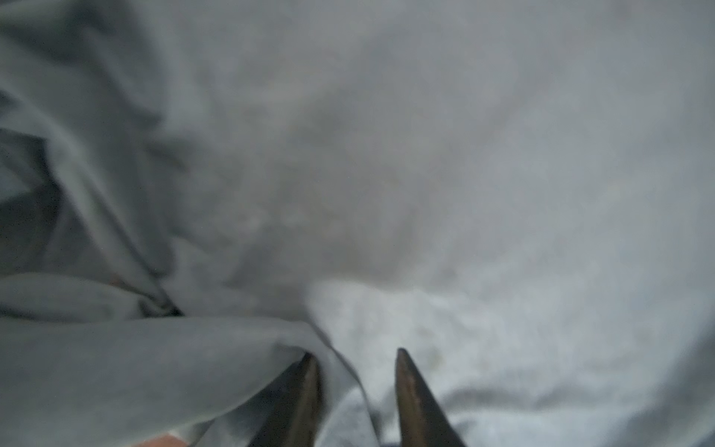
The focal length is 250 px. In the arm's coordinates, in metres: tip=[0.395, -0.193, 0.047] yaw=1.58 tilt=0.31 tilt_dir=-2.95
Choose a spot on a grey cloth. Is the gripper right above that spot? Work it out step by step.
Grey cloth: pixel (430, 177)
Spot straight below the gripper: (357, 317)
Offset right in the image ≈ 0.033 m
Offset up in the image ≈ 0.066 m
Image right, in the arm's axes = (cos(yaw), sin(yaw)) = (cos(1.58), sin(1.58)) = (-0.009, 1.000)
Image up, in the arm's axes = (-sin(yaw), cos(yaw)) = (-1.000, -0.009)
Move = offset right * image right + offset up * image up = 0.033 * (-0.009, 1.000) + 0.066 * (-1.000, -0.009) = (-0.066, 0.032) m
New position = tip + move = (0.395, -0.193) + (-0.066, 0.032) = (0.329, -0.161) m
Distance to move = sqrt((-0.066)^2 + 0.032^2) = 0.073 m
Lined up (within 0.02 m)? 0.073 >= 0.02, so no
